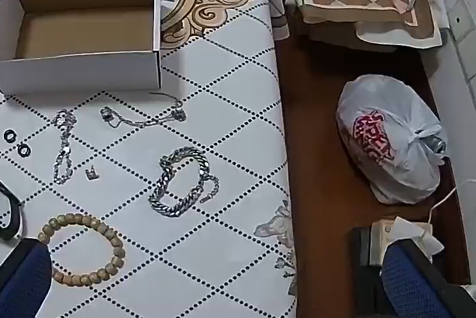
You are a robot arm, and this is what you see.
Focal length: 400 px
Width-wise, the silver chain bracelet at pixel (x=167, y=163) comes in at 6.7 cm.
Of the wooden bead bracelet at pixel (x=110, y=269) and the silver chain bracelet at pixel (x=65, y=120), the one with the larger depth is the silver chain bracelet.
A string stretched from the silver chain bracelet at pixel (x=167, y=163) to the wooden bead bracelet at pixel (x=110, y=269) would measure 11.5 cm.
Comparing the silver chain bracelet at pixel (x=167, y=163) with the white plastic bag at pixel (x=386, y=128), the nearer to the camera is the silver chain bracelet.
